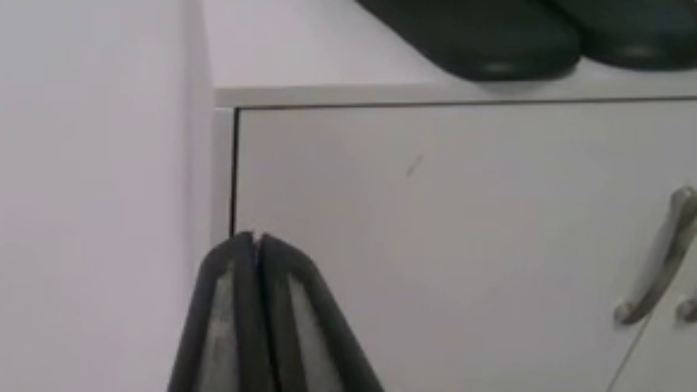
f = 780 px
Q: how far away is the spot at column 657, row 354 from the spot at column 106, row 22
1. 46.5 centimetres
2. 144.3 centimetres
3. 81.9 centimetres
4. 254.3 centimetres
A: 1.
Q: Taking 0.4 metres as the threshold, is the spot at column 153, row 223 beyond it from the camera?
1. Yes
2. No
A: 1.
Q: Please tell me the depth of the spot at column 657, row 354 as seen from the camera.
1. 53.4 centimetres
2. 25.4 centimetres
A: 1.
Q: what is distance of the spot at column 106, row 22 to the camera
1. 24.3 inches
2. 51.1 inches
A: 1.
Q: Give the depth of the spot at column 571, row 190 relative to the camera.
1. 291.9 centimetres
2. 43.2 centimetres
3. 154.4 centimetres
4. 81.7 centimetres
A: 2.
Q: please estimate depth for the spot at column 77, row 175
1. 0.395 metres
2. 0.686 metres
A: 2.
